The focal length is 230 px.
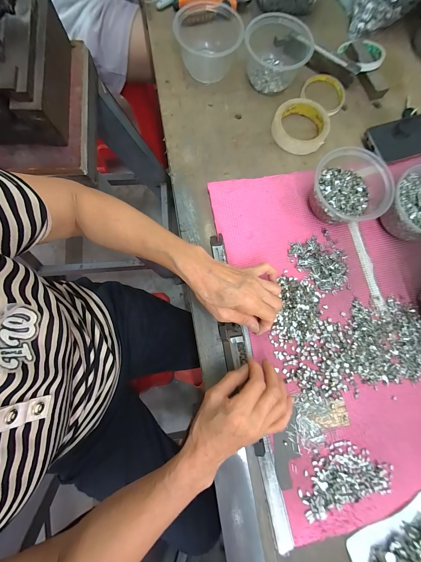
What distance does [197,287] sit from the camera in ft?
0.927

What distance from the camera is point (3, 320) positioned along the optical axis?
0.666ft

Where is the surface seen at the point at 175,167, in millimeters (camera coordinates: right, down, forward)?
(-62, -198, 397)

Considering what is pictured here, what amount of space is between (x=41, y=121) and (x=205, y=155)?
277 millimetres

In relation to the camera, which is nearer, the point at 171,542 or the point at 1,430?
the point at 1,430

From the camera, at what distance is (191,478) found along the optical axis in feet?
0.832

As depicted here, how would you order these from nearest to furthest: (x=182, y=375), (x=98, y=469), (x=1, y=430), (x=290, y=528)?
(x=1, y=430) < (x=290, y=528) < (x=98, y=469) < (x=182, y=375)

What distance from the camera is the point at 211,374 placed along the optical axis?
345mm

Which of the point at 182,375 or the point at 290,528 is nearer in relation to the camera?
the point at 290,528

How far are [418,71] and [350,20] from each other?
178 mm

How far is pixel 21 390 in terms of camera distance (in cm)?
21.6

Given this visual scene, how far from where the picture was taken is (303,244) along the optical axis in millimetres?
369

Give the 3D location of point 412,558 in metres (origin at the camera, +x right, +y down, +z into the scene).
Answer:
(0.255, 0.351, 0.288)

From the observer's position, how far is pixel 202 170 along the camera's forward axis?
0.399 metres

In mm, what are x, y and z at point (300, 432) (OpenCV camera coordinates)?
(126, 214, 321)

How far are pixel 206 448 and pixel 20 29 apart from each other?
2.198 feet

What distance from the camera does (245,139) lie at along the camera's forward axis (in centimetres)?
41.8

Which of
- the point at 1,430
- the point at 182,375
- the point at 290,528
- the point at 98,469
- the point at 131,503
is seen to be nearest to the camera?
the point at 1,430

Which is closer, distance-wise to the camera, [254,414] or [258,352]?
[254,414]

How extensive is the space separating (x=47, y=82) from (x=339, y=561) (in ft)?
2.743

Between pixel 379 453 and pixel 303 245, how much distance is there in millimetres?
316

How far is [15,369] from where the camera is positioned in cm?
20.3

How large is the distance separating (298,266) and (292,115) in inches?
11.55
